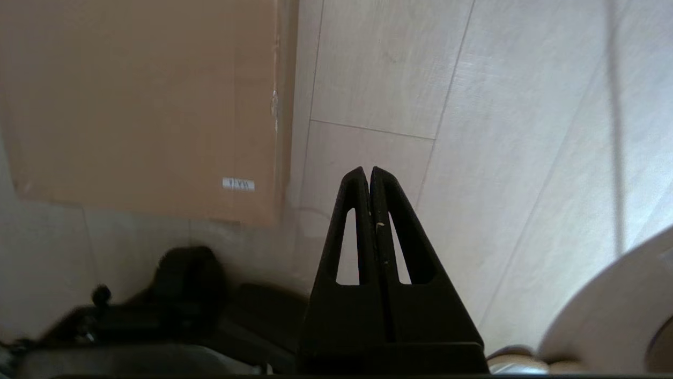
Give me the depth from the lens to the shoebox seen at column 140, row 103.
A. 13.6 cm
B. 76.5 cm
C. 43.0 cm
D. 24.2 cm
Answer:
C
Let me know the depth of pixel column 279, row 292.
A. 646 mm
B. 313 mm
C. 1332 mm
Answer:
A
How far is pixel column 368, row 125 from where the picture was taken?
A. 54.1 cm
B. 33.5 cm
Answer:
A
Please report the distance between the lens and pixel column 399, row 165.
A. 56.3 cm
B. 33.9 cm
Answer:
A
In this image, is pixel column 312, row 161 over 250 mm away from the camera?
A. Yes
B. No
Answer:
A
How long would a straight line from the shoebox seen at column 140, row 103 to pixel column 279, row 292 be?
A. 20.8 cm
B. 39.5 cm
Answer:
B
